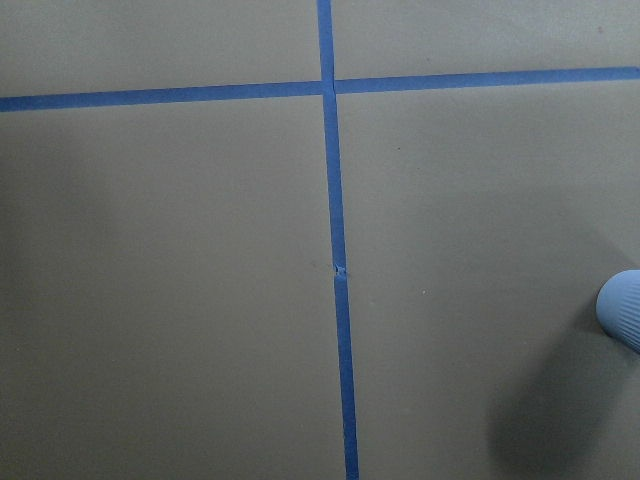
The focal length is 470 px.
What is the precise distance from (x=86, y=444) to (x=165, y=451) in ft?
0.191

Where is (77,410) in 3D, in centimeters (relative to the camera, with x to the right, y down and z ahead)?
(-17.9, 12.4, 34.2)

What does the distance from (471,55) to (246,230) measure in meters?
0.209

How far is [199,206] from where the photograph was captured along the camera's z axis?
1.106 ft

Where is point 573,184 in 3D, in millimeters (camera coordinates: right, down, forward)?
(191, -44, 351)

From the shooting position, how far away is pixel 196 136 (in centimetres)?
33.4

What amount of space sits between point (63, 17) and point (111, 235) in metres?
0.156

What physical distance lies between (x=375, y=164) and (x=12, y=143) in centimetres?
25.9

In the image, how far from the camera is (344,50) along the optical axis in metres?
0.335

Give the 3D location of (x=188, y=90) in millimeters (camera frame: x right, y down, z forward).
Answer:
(-94, -108, 331)

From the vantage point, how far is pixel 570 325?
35.8cm

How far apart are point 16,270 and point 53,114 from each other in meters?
0.115

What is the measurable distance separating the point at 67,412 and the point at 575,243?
15.76 inches

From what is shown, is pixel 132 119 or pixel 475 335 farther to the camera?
pixel 475 335

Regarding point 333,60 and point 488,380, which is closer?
point 333,60

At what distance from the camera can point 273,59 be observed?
33.3 centimetres

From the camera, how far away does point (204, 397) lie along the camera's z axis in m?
0.346

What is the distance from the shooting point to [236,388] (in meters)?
0.347

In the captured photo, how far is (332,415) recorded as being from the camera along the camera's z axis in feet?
1.156

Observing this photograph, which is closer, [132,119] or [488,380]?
[132,119]

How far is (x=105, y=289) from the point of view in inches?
13.28
